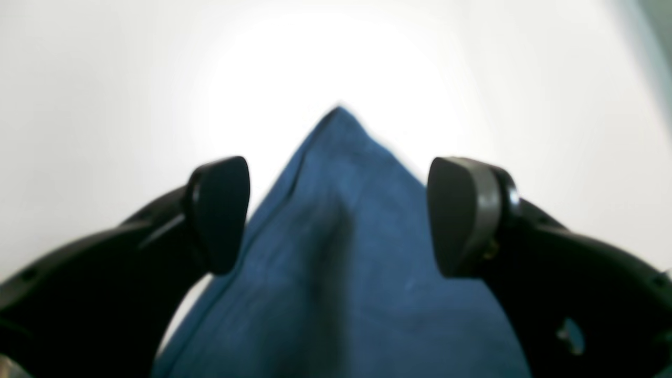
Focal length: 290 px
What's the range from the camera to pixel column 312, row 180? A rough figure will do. Roughly 0.18 m
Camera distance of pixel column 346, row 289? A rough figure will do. Roughly 0.18 m
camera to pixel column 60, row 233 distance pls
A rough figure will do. Roughly 0.13 m
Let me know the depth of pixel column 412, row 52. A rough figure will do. Roughly 0.22 m
